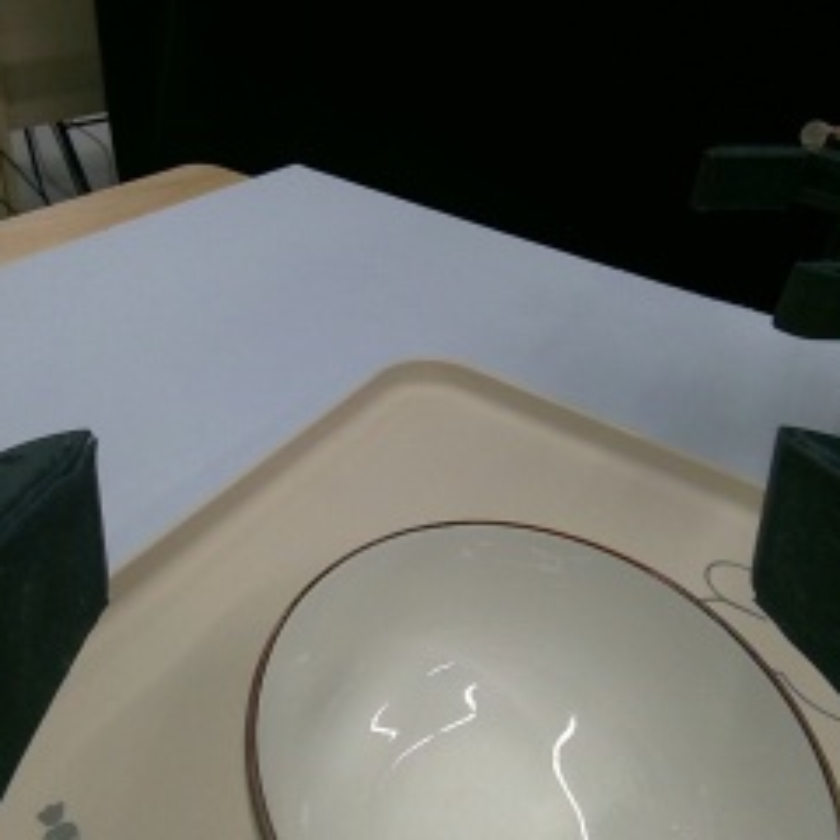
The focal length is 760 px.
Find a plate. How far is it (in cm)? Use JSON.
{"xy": [509, 691], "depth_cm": 20.2}
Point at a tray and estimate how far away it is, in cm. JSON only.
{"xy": [442, 446], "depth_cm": 32.7}
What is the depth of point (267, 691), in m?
0.155
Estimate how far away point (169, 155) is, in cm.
136.6
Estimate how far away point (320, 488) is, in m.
0.296
